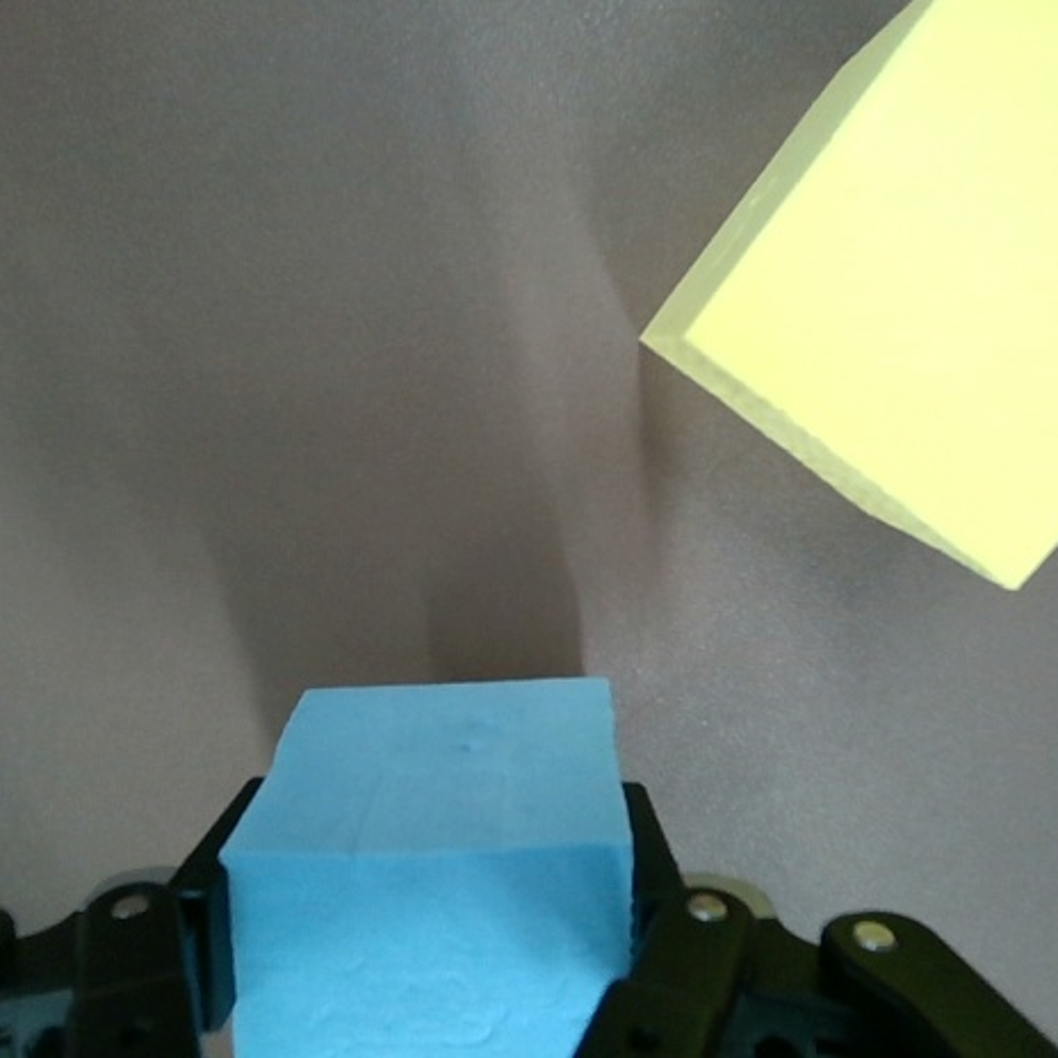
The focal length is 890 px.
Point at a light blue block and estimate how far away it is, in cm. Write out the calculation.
Location: (429, 858)
Endpoints: (226, 868), (630, 868)
Apparent size = 630 - 226 = 404 px
True size: about 5.6 cm
Depth = focal length * true size / apparent size = 890 * 5.6 / 404 = 12.3 cm
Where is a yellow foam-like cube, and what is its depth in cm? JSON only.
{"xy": [956, 299], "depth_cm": 11.7}
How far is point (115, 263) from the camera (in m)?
0.18
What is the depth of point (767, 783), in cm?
19.7
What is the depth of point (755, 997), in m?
0.10
